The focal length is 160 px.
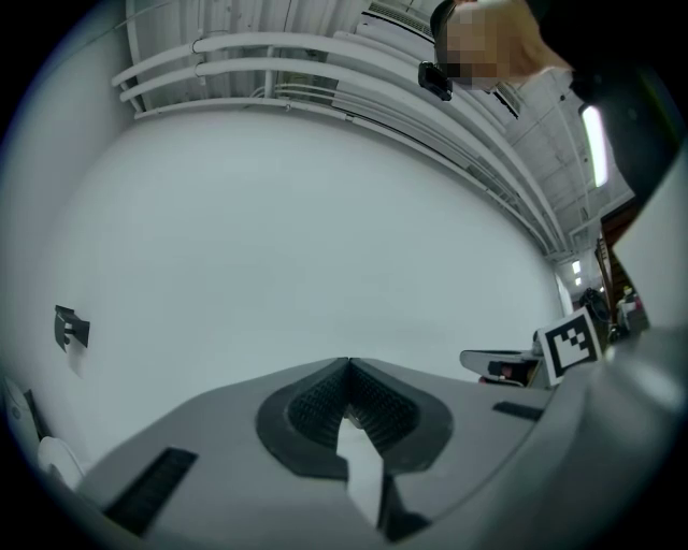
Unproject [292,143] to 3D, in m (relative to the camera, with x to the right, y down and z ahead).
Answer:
(-0.264, -0.675, 0.676)

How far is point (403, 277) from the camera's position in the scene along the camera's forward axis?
57.9 cm

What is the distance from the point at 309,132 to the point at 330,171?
1.248 ft

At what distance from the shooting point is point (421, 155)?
41.28 inches

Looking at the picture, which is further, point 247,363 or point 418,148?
point 418,148

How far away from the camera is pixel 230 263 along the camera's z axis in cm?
41.8

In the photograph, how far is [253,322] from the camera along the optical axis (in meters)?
0.387

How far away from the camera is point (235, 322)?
373mm

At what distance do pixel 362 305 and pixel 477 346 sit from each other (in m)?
0.620

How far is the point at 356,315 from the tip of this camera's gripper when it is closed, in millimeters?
375

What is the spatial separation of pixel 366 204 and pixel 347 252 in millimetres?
261

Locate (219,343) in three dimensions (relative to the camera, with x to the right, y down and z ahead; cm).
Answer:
(-32.4, 17.8, 34.1)

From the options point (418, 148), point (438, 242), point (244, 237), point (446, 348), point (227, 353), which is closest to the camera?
point (227, 353)

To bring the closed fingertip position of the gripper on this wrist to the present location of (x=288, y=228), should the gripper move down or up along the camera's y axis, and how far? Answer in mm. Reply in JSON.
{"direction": "up", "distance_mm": 208}

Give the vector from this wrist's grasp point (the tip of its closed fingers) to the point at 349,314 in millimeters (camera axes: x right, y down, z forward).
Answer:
(8, 64, 363)

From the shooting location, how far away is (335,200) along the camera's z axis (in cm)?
61.2

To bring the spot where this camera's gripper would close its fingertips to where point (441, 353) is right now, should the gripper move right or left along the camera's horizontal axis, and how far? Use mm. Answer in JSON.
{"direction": "right", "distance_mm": 355}

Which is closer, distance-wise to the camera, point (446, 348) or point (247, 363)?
point (247, 363)

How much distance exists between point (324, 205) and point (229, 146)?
0.602 meters

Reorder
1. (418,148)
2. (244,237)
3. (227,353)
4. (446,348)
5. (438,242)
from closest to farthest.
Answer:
(227,353) < (244,237) < (446,348) < (438,242) < (418,148)

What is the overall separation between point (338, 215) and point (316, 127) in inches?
28.84

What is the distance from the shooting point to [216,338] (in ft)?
1.122

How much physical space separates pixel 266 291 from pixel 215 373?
0.852ft

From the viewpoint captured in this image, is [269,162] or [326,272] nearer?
[326,272]

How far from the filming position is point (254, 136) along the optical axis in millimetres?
626

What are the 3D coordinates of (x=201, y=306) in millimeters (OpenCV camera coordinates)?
(-391, 88, 355)

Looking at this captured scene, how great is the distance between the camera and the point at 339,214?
0.591 meters
